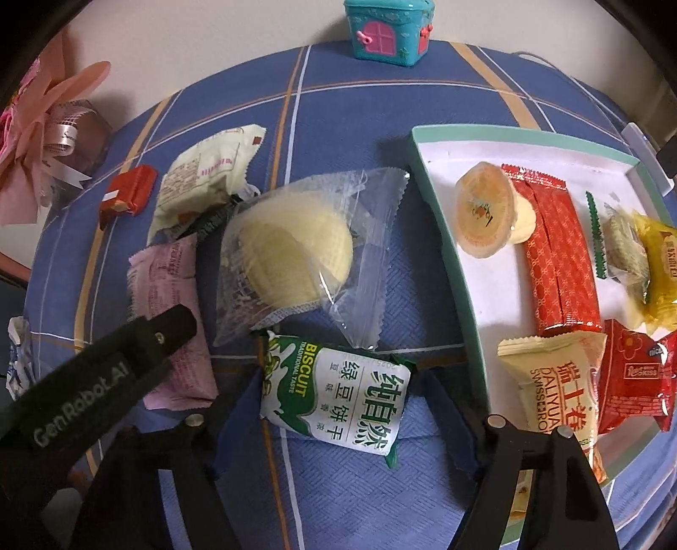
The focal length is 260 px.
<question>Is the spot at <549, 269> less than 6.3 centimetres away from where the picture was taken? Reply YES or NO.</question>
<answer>NO</answer>
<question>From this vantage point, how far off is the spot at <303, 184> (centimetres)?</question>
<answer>The depth is 10.7 centimetres.</answer>
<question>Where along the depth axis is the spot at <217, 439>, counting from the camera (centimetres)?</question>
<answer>Looks like 6.1 centimetres.</answer>
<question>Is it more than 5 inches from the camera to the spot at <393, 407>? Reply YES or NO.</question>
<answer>NO</answer>
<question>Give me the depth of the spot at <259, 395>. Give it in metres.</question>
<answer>It's 0.099 metres away.</answer>
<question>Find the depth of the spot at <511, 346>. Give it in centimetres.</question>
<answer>I'd estimate 10.2 centimetres.</answer>
